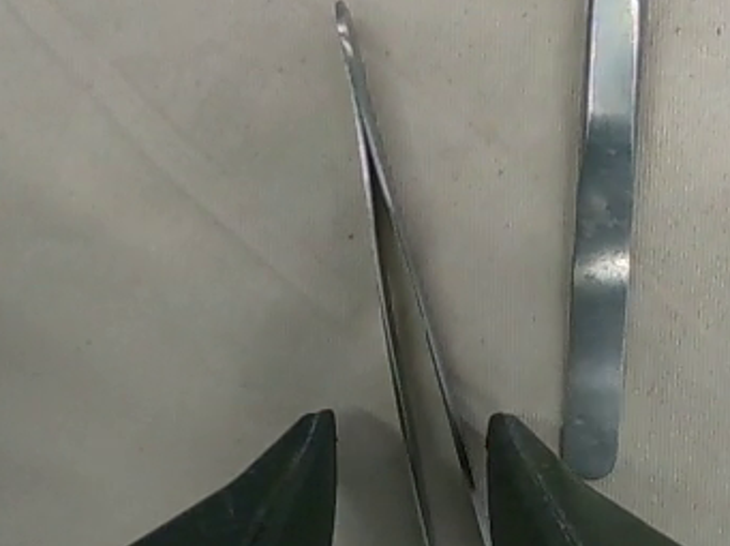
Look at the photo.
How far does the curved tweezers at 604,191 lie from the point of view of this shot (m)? Around 0.137m
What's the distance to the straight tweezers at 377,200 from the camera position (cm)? Around 14.5cm
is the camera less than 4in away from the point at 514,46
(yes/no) No
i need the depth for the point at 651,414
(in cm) Around 14.4cm
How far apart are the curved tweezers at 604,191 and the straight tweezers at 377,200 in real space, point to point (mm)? Around 38mm
